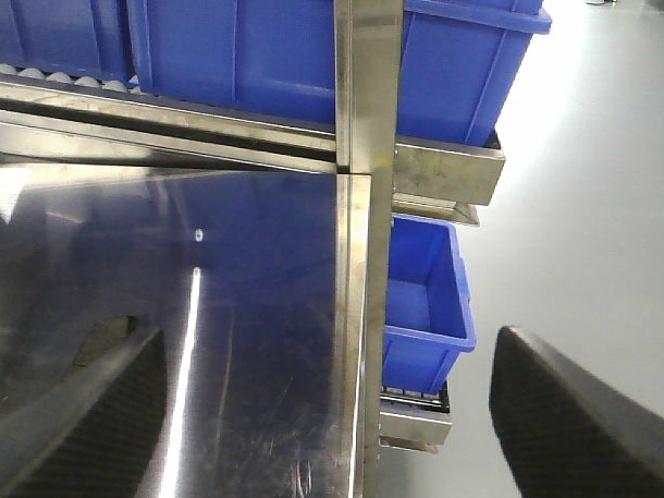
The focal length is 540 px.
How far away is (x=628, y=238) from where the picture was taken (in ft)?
5.599

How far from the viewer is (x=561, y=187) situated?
75.71 inches

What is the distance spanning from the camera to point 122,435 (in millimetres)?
87

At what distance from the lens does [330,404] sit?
14.65 inches

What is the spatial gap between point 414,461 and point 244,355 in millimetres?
866

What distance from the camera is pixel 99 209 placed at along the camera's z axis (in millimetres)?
555

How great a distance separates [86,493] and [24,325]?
0.417 m

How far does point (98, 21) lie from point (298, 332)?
486mm

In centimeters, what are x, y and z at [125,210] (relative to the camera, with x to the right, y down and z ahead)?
(-21.2, -3.9, 55.4)

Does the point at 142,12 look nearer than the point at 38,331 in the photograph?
No

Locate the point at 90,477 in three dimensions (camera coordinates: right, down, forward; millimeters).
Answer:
(-33, 32, 76)

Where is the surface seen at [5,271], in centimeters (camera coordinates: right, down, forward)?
(-29.0, 2.0, 48.2)

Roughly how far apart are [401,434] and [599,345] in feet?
2.179

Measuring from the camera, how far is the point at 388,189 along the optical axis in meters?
0.605

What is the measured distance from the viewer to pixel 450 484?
112.0cm

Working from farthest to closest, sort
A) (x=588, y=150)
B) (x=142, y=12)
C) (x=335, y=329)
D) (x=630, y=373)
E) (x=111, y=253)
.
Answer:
(x=588, y=150), (x=630, y=373), (x=142, y=12), (x=111, y=253), (x=335, y=329)

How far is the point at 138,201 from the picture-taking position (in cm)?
56.7

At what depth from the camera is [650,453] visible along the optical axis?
7.3 centimetres

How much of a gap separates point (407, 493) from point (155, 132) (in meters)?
0.867

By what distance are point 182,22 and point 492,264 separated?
1.252 meters

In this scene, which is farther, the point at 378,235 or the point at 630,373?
the point at 630,373

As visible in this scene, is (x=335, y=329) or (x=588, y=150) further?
(x=588, y=150)

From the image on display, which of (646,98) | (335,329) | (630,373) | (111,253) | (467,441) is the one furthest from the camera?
(646,98)
